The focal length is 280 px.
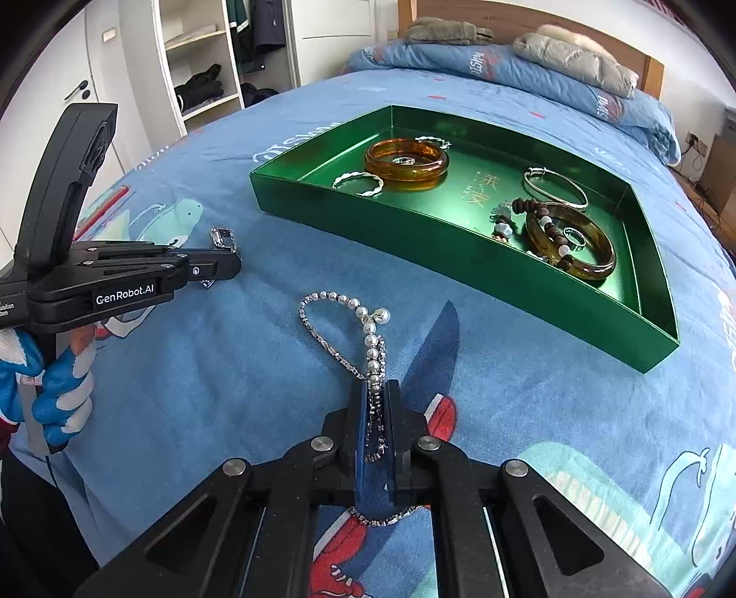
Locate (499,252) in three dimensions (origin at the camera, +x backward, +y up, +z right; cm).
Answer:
(-12.3, 2.9, 5.9)

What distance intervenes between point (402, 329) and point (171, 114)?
1.256m

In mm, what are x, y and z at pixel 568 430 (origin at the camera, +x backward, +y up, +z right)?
(-100, -54, 89)

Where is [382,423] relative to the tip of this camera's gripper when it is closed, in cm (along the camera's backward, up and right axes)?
(2.1, -0.8, 0.2)

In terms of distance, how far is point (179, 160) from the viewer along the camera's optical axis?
36.9 centimetres

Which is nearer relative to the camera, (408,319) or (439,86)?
(408,319)

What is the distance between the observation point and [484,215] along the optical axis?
187mm

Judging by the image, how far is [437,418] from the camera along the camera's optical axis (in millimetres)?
111

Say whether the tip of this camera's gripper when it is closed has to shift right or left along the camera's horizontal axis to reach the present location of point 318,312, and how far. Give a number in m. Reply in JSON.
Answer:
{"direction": "left", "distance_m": 0.030}

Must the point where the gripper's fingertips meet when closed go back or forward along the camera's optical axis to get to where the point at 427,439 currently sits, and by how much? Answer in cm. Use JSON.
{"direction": "back", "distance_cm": 5.1}

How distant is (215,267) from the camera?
0.160 metres

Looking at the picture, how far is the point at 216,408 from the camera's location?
4.77 inches

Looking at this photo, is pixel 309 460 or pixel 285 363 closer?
pixel 309 460

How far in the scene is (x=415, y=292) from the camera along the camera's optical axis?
0.147 m

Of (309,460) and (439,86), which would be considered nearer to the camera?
(309,460)

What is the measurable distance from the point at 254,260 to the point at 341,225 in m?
0.063

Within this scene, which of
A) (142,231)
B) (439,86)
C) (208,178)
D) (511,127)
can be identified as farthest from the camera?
(439,86)

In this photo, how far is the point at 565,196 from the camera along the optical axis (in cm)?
20.9

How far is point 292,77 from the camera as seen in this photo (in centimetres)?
107.9

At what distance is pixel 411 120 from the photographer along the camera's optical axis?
0.933 feet

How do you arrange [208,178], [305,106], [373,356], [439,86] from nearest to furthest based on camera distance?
1. [373,356]
2. [208,178]
3. [305,106]
4. [439,86]

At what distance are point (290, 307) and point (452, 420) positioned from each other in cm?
10.0

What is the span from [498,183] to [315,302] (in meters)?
0.190

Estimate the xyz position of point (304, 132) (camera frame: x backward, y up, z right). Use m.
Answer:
(-0.324, 0.250, -0.097)

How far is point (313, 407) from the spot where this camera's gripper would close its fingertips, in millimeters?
30

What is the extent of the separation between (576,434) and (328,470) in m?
0.111

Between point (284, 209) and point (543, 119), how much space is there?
24.42 inches
